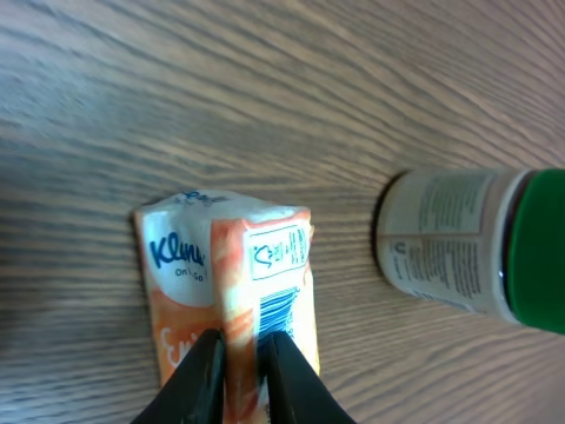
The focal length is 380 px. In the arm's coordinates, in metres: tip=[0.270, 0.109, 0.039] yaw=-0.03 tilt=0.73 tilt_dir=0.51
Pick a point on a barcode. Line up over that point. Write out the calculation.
Barcode: at (278, 302)
Where the gripper would land: (249, 350)
Error right in the picture ≈ 0.005 m
Error up in the picture ≈ 0.013 m
Picture right, in the arm's axes = (cos(yaw), sin(yaw)) = (cos(-0.03), sin(-0.03)) = (1.000, -0.030)
Picture up, in the arm's axes = (-sin(yaw), cos(yaw)) = (0.030, 1.000)
Move = error right × picture right + error up × picture up = 0.005 × (1.000, -0.030) + 0.013 × (0.030, 1.000) = (0.005, 0.013) m
New position = tip + move = (0.270, 0.109) + (0.005, 0.013) = (0.275, 0.122) m
Length of the move = √(0.005² + 0.013²) = 0.014 m
Lined up to begin with (within 0.02 m)? 0.014 < 0.02, so yes
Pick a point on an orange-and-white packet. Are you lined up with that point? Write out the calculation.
Orange-and-white packet: at (225, 242)
Where the gripper would land: (249, 350)
Error right in the picture ≈ -0.009 m
Error up in the picture ≈ 0.029 m
Picture right, in the arm's axes = (cos(yaw), sin(yaw)) = (cos(-0.03), sin(-0.03)) = (1.000, -0.030)
Picture up, in the arm's axes = (-sin(yaw), cos(yaw)) = (0.030, 1.000)
Move = error right × picture right + error up × picture up = -0.009 × (1.000, -0.030) + 0.029 × (0.030, 1.000) = (-0.008, 0.029) m
New position = tip + move = (0.270, 0.109) + (-0.008, 0.029) = (0.262, 0.138) m
Length of the move = √((-0.008)² + 0.029²) = 0.030 m
Lined up (within 0.02 m)? 0.030 ≥ 0.02, so no
